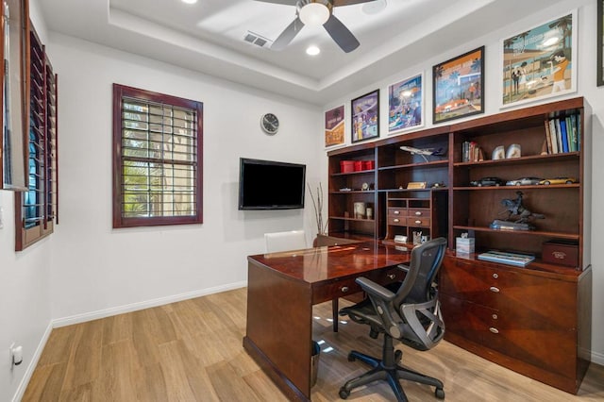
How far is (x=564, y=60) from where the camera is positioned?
2223 millimetres

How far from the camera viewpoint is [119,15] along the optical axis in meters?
2.61

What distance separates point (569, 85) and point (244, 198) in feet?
11.3

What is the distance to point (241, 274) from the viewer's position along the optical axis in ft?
12.8

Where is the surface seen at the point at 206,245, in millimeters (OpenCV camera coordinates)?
(-1271, 595, 3609)

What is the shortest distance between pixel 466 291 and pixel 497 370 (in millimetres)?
585

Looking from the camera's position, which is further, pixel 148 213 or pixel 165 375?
pixel 148 213

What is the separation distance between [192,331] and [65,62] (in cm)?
297

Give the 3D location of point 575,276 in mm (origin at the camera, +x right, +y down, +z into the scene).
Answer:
(1830, 503, 1822)

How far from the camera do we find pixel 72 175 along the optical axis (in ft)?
9.08

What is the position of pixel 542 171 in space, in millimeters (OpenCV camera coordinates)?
(2097, -260, 2375)

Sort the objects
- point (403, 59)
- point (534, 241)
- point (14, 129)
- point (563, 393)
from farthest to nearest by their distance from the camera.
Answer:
point (403, 59), point (534, 241), point (563, 393), point (14, 129)

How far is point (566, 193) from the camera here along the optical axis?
2.24m

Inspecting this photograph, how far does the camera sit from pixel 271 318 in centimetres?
202

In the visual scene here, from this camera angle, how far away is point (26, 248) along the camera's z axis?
1.94m

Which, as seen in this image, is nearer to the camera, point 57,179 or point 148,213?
point 57,179

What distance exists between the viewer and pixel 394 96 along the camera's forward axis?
3.54 metres

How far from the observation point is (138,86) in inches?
123

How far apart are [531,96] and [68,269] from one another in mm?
4681

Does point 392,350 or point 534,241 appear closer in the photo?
point 392,350

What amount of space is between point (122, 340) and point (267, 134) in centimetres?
303

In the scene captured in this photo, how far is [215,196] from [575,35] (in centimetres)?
389

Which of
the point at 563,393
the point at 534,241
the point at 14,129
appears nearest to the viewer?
the point at 14,129
